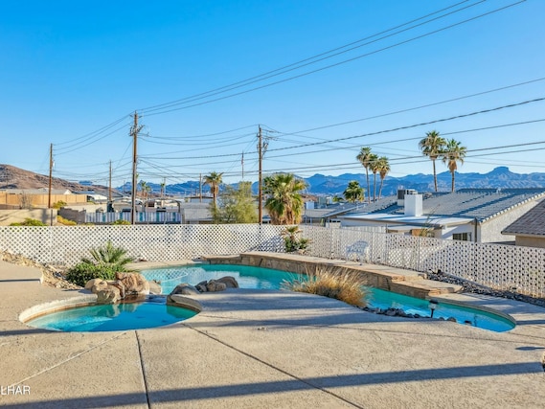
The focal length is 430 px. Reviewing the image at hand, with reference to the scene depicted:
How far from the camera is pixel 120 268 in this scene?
510 inches

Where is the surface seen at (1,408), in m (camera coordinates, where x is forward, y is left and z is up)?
(3.85, 2.42, -1.82)

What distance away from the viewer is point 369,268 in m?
14.4

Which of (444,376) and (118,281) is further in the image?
(118,281)

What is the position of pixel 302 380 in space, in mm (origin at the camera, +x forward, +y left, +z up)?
(4640, -316, -1882)

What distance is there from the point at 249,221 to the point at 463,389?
24816 mm

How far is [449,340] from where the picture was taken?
20.7ft

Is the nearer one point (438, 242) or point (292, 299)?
point (292, 299)

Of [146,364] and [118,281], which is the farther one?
[118,281]

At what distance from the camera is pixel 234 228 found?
21.3 m

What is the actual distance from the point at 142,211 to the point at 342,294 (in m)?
36.6

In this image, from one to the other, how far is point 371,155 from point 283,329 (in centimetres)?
4527

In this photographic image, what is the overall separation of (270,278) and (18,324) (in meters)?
10.8

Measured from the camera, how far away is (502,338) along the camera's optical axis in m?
6.56

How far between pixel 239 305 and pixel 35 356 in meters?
4.00

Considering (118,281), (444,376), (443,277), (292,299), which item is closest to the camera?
(444,376)

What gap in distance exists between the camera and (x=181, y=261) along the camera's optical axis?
19350 millimetres

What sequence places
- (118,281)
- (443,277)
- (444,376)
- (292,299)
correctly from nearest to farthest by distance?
(444,376) < (292,299) < (118,281) < (443,277)

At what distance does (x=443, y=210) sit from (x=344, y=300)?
1556 centimetres

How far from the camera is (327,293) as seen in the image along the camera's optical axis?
33.6 feet

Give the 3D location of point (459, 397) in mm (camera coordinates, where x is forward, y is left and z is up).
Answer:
(4276, -1830, -1897)

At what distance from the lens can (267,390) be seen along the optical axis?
4.37m

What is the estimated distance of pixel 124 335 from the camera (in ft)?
20.2
